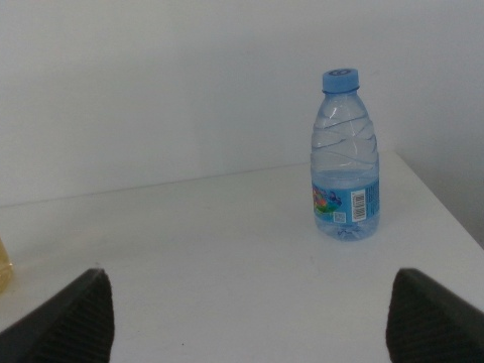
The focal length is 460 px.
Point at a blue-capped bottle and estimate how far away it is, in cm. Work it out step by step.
Position in the image: (344, 157)
Endpoints: (342, 68), (346, 240)
Size in the image = √((346 − 342)² + (240 − 68)²) = 172 px
True size ≈ 16.4 cm
Depth = focal length × true size / size in the image = 460 × 16.4 / 172 = 43.9 cm
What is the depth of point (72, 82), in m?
0.591
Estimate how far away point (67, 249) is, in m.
0.515
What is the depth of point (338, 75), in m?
0.386
